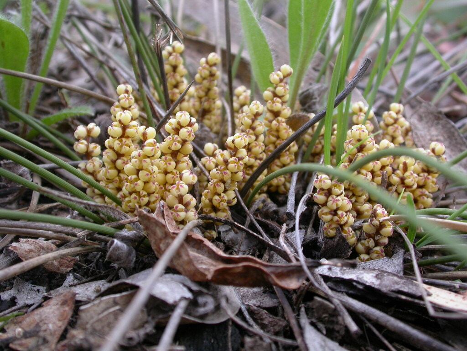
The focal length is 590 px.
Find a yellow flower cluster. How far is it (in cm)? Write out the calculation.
Location: (374, 172)
Edge pixels: (347, 240), (402, 106)
Size in pixels = sqrt((402 - 347)^2 + (240 - 106)^2) = 145 px
Physical size ≈ 4.6 cm
Depth = focal length * physical size / size in pixels = 590 * 4.6 / 145 = 18.7 cm
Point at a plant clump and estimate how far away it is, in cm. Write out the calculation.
Location: (245, 154)
Edge pixels: (77, 134), (435, 182)
Size in pixels = sqrt((435 - 77)^2 + (182 - 134)^2) = 361 px
Physical size ≈ 11.5 cm
Depth = focal length * physical size / size in pixels = 590 * 11.5 / 361 = 18.8 cm
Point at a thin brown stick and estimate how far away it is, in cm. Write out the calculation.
Location: (304, 129)
Edge pixels: (240, 192), (371, 61)
Size in pixels = sqrt((371 - 240)^2 + (192 - 61)^2) = 185 px
Physical size ≈ 6.0 cm
Depth = focal length * physical size / size in pixels = 590 * 6.0 / 185 = 19.1 cm
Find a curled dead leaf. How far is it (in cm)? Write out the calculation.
Location: (215, 259)
Edge pixels: (140, 222), (297, 287)
Size in pixels = sqrt((297 - 140)^2 + (287 - 222)^2) = 170 px
Physical size ≈ 4.8 cm
Depth = focal length * physical size / size in pixels = 590 * 4.8 / 170 = 16.7 cm
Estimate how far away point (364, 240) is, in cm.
18.8
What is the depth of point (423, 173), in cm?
20.2
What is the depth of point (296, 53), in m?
0.222
